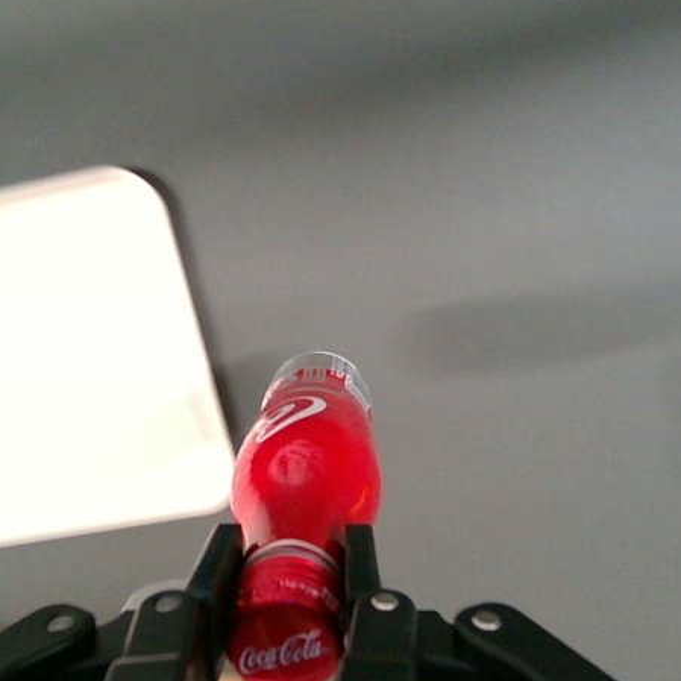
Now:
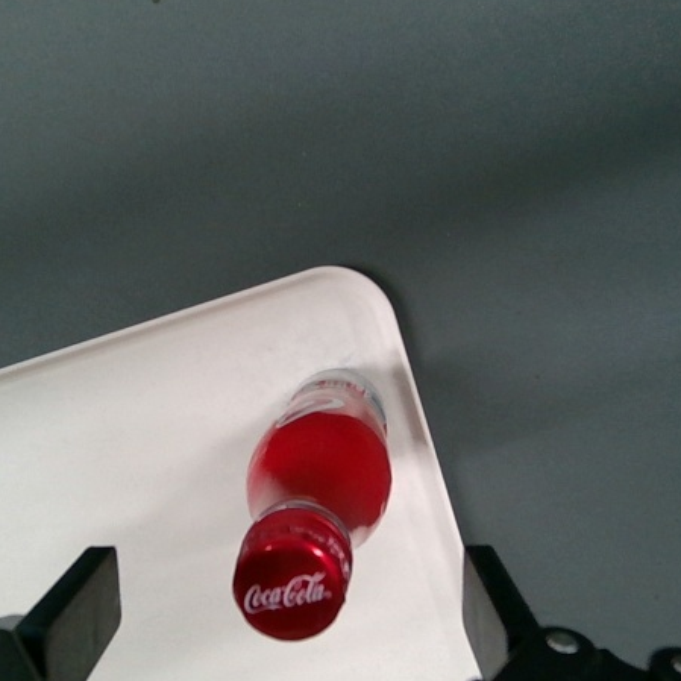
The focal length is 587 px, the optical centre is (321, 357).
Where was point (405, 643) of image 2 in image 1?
[172, 450]
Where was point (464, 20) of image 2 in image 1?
out of view
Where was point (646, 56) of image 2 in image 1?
[370, 26]
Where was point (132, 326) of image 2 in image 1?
out of view
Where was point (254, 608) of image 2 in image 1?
moved
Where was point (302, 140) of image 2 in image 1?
[98, 62]
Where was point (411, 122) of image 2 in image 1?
[185, 57]
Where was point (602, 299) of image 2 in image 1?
[324, 215]
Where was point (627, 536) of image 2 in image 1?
hidden
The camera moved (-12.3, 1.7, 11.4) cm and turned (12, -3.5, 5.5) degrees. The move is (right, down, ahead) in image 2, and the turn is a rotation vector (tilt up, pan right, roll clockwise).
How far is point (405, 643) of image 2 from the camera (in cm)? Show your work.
Same point in image 1: (172, 450)
Lens distortion: small
Without the rotation = (172, 450) rotated by (-12, 3.5, -5.5) degrees = (218, 593)
Shift in x = 218 − 405 = -187 px
Pixels from centre = 218 − 321 = -103 px
Depth = (focal length × move right − pixels from centre × move ahead) / shift = (587 × (-12.3) − (-103) × 11.4) / (-187) = (-7220.1 − (-1174.2)) / (-187) = -6045.9 / (-187) = 32.3 cm
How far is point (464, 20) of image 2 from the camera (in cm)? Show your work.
Same point in image 1: out of view, so can't triangulate
Depth ≈ 28.8 cm
